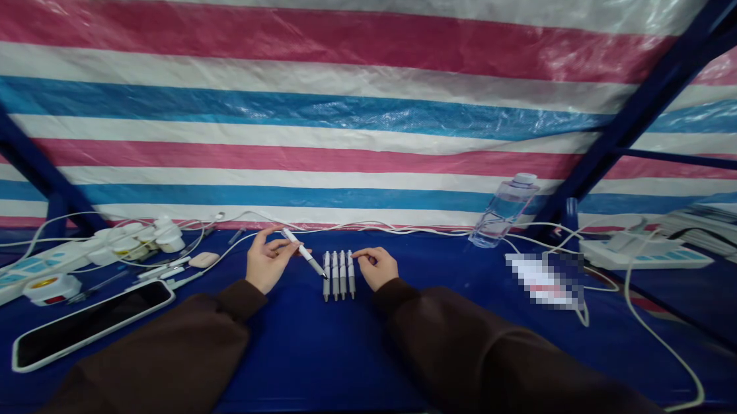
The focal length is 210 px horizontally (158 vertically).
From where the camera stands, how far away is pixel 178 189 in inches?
18.71

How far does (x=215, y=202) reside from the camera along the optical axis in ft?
1.71

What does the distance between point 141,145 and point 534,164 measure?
2.857ft

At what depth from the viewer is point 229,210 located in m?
0.53

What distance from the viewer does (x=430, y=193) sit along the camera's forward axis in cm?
58.2

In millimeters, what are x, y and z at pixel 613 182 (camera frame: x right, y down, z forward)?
(577, -74, 565)

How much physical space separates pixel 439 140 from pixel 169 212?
72.7 cm

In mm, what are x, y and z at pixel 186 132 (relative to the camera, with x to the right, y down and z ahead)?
(-386, -210, 409)

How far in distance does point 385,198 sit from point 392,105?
0.28 metres

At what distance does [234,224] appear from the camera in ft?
1.71

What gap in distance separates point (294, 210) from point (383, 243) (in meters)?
0.27

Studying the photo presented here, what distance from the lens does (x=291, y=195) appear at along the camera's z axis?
539mm

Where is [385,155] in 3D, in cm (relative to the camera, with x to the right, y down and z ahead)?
(3.7, -16.0, 50.2)

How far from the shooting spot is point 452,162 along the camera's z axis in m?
0.54

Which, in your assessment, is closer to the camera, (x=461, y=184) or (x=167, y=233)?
(x=167, y=233)

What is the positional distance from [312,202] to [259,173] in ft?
0.54

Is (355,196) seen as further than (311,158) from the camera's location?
Yes

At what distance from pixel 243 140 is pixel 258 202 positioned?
0.21 meters

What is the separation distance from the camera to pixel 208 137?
42.1 cm

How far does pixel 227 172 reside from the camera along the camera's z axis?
47.3 centimetres
